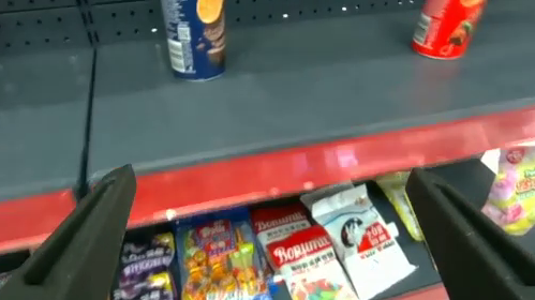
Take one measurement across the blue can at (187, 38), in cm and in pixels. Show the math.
Physical span ≈ 6.3 cm
Endpoints: (167, 38), (224, 38)
Span in the image = 224 - 167 = 57 px
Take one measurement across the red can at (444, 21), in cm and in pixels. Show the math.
Physical span ≈ 6.4 cm
Endpoints: (421, 13), (473, 31)
Span in the image = √((473 - 421)² + (31 - 13)²) = 55 px
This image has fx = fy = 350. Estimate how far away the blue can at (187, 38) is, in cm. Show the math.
Depth = focal length · physical span / span in the image = 350 · 6.3 / 57 = 38.7 cm
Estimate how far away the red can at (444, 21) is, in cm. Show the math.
Depth = focal length · physical span / span in the image = 350 · 6.4 / 55 = 40.7 cm
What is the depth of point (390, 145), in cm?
33.5
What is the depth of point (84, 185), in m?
0.299
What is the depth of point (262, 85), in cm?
39.9
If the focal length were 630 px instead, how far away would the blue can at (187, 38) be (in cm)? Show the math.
Depth = focal length · physical span / span in the image = 630 · 6.3 / 57 = 69.6 cm
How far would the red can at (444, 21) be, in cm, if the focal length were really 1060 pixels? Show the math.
Depth = focal length · physical span / span in the image = 1060 · 6.4 / 55 = 123.3 cm
